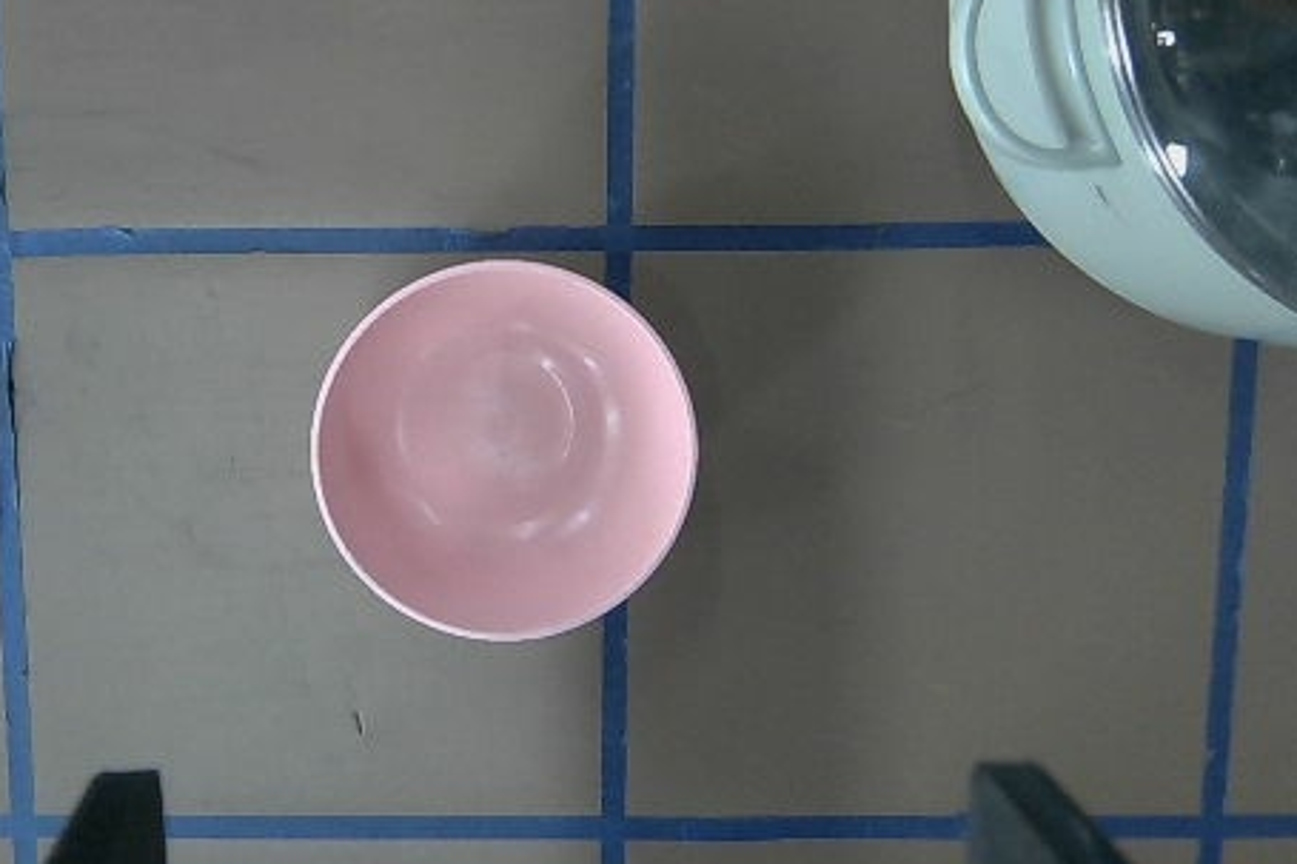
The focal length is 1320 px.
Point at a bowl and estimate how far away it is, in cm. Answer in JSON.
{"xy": [500, 449], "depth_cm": 50.6}
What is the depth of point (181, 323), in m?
0.51
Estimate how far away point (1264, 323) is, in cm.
40.3
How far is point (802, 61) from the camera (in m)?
0.49
